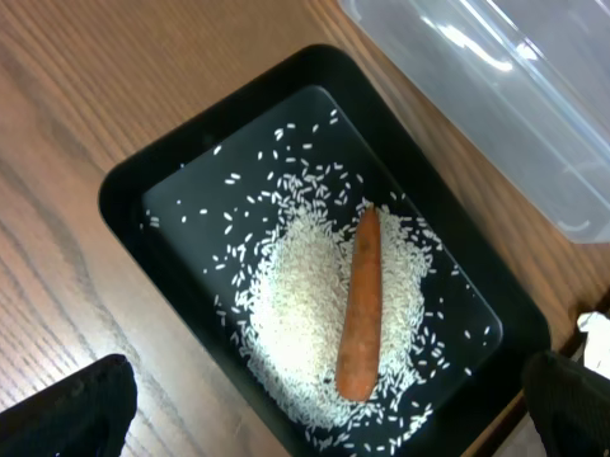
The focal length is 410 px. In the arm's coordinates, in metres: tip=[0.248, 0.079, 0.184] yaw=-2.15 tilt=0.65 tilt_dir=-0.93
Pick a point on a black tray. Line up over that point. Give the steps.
Black tray: at (314, 84)
Spot straight below the gripper: (253, 318)
Gap right in the image ≈ 0.038 m
Gap up in the image ≈ 0.171 m
Image right, in the arm's axes = (cos(yaw), sin(yaw)) = (cos(-2.15), sin(-2.15)) = (-0.547, -0.837)
Image up, in the arm's axes = (-sin(yaw), cos(yaw)) = (0.837, -0.547)
Move = gap right · image right + gap up · image up = 0.038 · (-0.547, -0.837) + 0.171 · (0.837, -0.547) = (0.122, -0.125) m
New position = tip + move = (0.248, 0.079) + (0.122, -0.125) = (0.370, -0.046) m
Length of the move = √(0.122² + (-0.125)²) = 0.175 m
Lined up already (within 0.02 m)? 0.175 ≥ 0.02, so no
